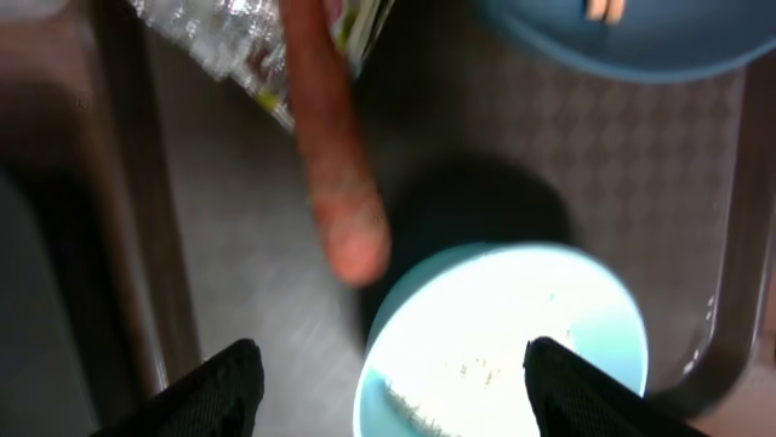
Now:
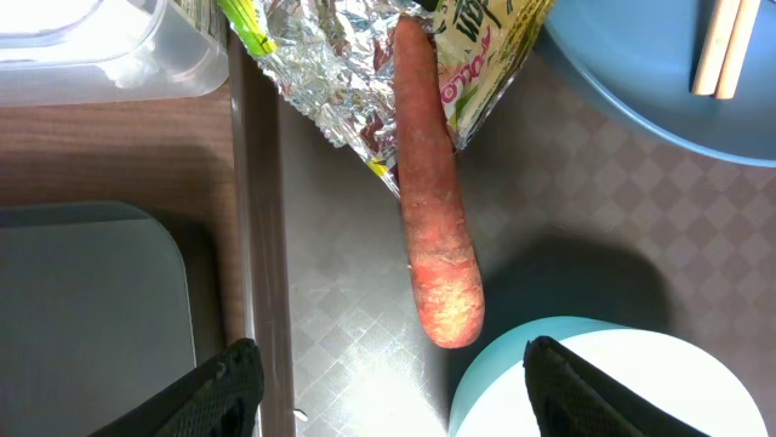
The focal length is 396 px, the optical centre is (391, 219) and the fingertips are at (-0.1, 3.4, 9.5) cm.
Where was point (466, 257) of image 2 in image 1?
[364, 190]
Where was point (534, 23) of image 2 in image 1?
out of view
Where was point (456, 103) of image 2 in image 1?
[344, 20]
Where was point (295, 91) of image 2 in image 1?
[157, 13]
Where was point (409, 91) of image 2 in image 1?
[291, 7]
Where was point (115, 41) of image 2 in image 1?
out of view
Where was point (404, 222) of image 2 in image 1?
[300, 157]
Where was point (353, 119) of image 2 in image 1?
[235, 45]
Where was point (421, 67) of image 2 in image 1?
out of view
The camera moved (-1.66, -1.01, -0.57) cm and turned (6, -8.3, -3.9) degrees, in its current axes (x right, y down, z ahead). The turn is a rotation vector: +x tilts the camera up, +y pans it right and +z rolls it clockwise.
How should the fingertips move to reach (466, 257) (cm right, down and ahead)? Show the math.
Same point in image 1: (364, 190)
Lens distortion: small
With the camera's turn undone = (364, 190) rotated by (-6, 8.3, 3.9) degrees = (422, 232)
Disparity in x = 422 - 466 = -44 px
Pixels from centre = 422 - 391 = 31 px
Depth = (focal length × move right - pixels from centre × move ahead) / disparity = (396 × (-1.66) - 31 × (-0.57)) / (-44) = (-657.36 - (-17.67)) / (-44) = -639.69 / (-44) = 14.5 cm
Right of the camera = (x - centre x) × depth / focal length = (466 - 391) × 14.5 / 396 = 2.7 cm
Down from the camera = (y - centre y) × depth / focal length = (257 - 219) × 14.5 / 396 = 1.4 cm
Offset = (right, down, depth) - fingertips = (2.7, 1.4, 14.5) - (-0.1, 3.4, 9.5) = (2.8, -2.0, 5.0) cm
Would closing now pinch that exact spot? no
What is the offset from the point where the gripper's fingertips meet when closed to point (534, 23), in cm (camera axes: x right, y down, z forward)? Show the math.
Same point in image 1: out of view, so can't triangulate
Depth by eye ≈ 10.9 cm
Right of the camera = (x - centre x) × depth / focal length = (534 - 391) × 10.9 / 396 = 3.9 cm
Down from the camera = (y - centre y) × depth / focal length = (23 - 219) × 10.9 / 396 = -5.4 cm
Offset = (right, down, depth) - fingertips = (3.9, -5.4, 10.9) - (-0.1, 3.4, 9.5) = (4.0, -8.8, 1.4) cm
Would closing now pinch that exact spot? no
